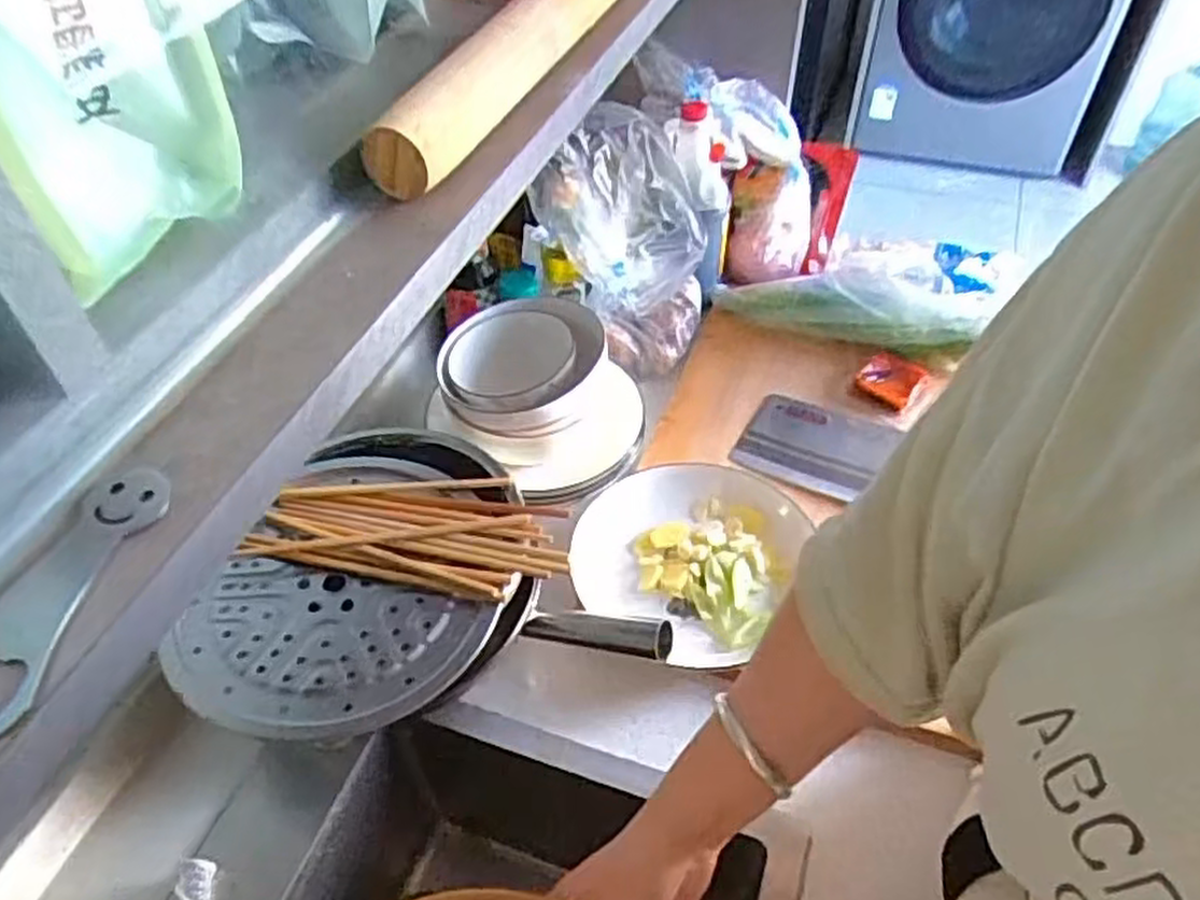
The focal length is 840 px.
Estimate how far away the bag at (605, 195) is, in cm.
78.0
